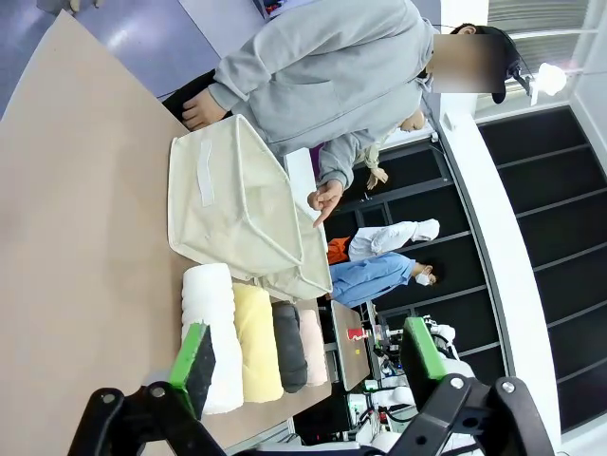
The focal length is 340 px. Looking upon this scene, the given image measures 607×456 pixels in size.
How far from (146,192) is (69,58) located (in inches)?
9.16

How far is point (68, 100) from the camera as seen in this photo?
341 mm

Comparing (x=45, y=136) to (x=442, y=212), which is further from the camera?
(x=442, y=212)

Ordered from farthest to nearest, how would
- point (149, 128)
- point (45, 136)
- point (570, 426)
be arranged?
point (570, 426)
point (149, 128)
point (45, 136)

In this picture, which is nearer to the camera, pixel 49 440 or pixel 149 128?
pixel 49 440

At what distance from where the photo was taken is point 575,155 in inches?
127.63

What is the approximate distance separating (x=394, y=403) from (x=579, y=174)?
3.557 m

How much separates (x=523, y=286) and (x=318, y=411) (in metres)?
2.704

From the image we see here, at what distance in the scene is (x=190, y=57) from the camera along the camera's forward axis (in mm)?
2171

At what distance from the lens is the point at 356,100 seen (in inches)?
31.07

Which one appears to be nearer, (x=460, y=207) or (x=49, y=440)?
(x=49, y=440)

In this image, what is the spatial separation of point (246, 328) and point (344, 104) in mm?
563

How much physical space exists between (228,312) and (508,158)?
163.10 inches

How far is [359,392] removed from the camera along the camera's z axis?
2051mm

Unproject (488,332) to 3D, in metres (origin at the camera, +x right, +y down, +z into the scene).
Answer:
(2.167, 1.159, 3.494)

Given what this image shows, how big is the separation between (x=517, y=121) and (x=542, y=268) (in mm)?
1875

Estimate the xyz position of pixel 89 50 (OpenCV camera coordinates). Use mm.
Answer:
(-311, -266, 383)

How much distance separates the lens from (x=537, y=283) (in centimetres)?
312.7

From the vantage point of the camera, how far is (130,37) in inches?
58.70

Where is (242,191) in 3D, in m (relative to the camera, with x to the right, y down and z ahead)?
(-0.088, -0.061, 0.493)

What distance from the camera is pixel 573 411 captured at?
2.574m

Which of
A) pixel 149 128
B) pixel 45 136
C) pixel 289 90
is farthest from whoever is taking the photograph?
pixel 289 90

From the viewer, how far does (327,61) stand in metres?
0.723
